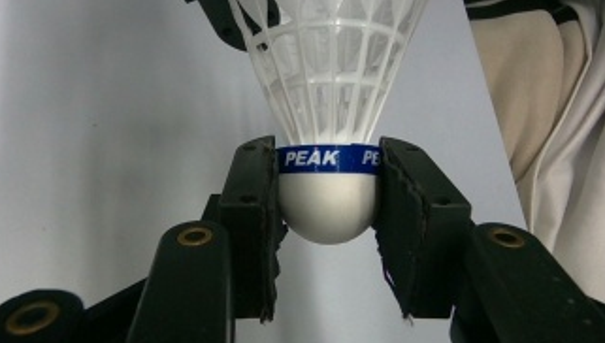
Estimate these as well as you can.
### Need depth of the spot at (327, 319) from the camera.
6.9in

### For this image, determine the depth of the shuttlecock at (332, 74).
3.2in

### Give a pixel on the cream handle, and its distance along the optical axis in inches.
no cream handle in view

